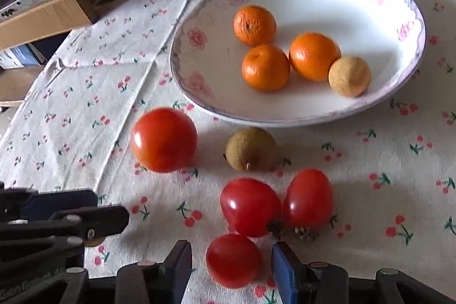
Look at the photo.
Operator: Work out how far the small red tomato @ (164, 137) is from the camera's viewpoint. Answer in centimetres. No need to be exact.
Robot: Maybe 19 cm.
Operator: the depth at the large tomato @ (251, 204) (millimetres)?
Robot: 162 mm, roughly.
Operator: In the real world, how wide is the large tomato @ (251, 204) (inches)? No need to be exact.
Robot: It measures about 1 in.
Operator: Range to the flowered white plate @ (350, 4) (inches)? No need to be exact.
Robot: Roughly 9 in.
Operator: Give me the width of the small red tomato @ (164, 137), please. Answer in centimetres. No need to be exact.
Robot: About 4 cm.
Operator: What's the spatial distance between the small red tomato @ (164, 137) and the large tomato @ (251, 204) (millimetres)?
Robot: I'd say 68 mm.
